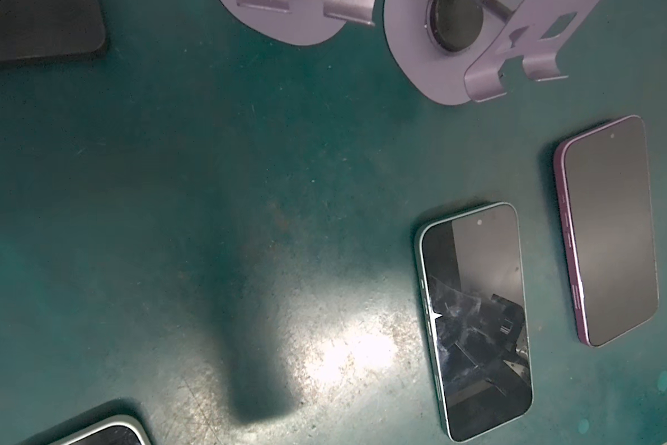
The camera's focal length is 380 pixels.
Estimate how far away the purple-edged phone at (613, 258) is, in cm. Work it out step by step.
Real size ≈ 14.6 cm
Edges: (596, 127), (624, 332)
Size in the image = √((624 − 596)² + (332 − 127)²) = 207 px
Depth = focal length × real size / size in the image = 380 × 14.6 / 207 = 26.8 cm
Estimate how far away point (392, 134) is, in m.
0.222
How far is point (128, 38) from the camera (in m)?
0.180
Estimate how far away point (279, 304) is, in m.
0.219
